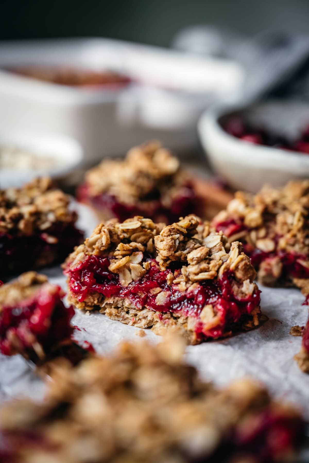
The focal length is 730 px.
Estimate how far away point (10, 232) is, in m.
0.273
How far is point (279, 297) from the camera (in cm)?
26.5
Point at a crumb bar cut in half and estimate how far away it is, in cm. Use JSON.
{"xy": [165, 278], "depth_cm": 24.4}
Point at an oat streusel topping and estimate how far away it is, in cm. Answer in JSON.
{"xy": [165, 249], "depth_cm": 24.1}
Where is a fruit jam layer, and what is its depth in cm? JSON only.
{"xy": [173, 297], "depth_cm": 24.2}
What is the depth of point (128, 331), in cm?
24.3
